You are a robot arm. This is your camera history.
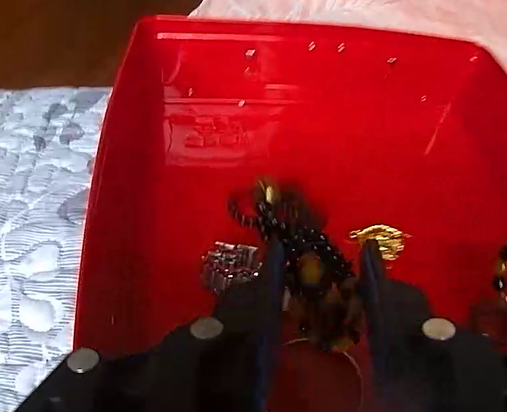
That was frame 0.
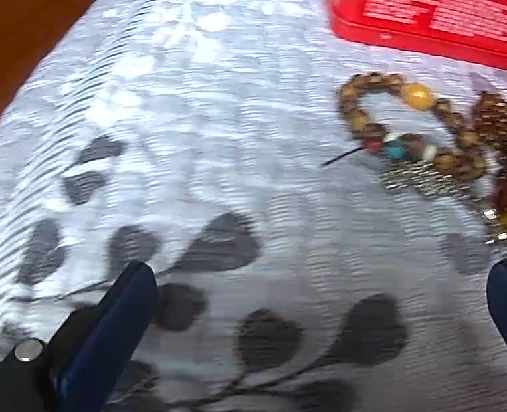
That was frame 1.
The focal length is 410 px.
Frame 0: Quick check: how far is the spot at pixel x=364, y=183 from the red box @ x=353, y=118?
61 mm
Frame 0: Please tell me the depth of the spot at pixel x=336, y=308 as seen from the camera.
115 mm
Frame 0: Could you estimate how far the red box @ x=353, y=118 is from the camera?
286 mm
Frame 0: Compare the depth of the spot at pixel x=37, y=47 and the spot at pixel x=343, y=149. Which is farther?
The spot at pixel x=37, y=47
